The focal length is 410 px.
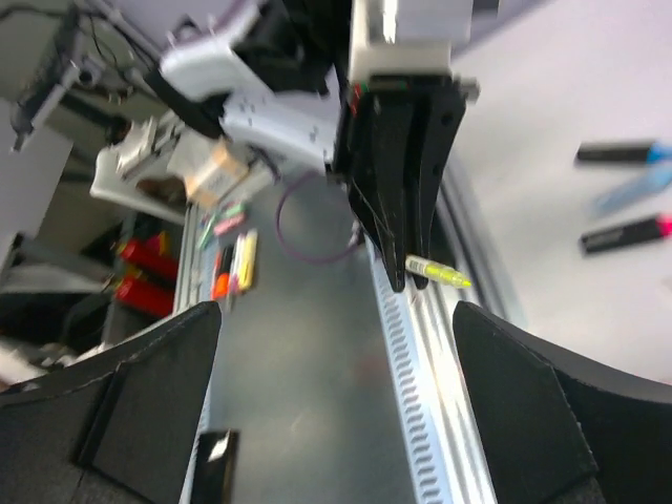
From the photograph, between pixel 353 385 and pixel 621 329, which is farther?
pixel 353 385

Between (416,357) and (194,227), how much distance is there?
2.113 ft

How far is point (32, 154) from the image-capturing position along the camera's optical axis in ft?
7.078

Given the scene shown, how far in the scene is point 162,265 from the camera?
2.203 m

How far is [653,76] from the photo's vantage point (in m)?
0.488

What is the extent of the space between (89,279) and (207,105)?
1970mm

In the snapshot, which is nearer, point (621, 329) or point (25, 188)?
point (621, 329)

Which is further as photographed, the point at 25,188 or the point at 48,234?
the point at 48,234

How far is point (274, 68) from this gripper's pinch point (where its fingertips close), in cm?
25.4

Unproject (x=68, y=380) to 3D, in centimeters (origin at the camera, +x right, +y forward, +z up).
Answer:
(-5.2, 7.7, -2.4)

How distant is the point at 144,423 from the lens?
0.092m

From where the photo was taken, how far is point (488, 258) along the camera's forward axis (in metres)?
0.513

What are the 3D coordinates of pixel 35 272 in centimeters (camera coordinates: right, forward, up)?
(-151.3, 201.6, -7.9)

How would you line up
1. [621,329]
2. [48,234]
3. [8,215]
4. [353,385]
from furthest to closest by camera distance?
1. [48,234]
2. [8,215]
3. [353,385]
4. [621,329]

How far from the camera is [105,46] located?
68.5 cm

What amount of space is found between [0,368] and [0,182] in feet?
5.433

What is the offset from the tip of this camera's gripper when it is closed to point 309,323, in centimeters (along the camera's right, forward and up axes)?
(-4.6, 48.3, -8.4)

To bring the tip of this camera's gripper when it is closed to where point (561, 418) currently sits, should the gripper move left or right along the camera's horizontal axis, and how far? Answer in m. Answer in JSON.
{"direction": "right", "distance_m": 0.044}

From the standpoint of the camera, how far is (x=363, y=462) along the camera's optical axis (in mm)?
489

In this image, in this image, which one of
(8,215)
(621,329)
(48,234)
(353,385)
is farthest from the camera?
(48,234)

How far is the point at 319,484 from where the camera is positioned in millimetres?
508

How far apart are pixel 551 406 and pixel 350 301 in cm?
52.6

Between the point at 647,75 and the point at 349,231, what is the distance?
43.6cm

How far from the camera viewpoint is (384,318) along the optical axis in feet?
1.833

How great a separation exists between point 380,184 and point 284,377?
0.443 meters

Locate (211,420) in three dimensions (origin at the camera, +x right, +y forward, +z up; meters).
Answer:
(-0.207, 0.659, -0.264)

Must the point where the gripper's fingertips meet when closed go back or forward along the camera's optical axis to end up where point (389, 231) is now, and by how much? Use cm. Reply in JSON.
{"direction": "forward", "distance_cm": 11.0}
